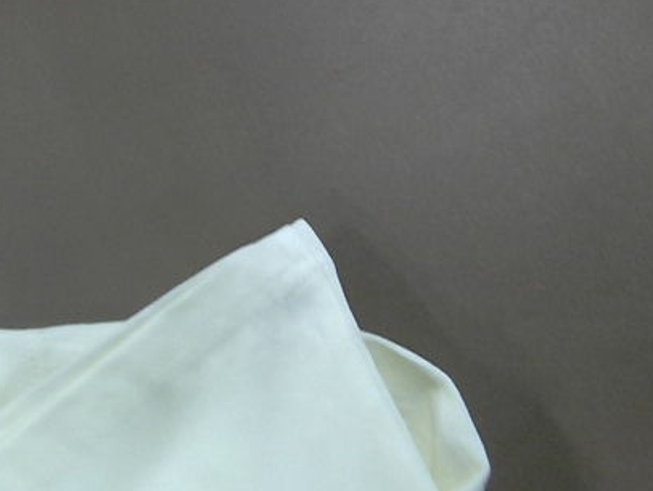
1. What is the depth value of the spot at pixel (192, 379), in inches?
10 in
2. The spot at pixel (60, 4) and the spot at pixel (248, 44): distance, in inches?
3 in
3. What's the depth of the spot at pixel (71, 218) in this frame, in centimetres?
28 cm
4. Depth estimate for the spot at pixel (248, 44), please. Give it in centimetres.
28 cm
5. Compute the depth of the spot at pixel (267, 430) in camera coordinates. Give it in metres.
0.24 m
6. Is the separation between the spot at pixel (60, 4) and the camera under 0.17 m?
no
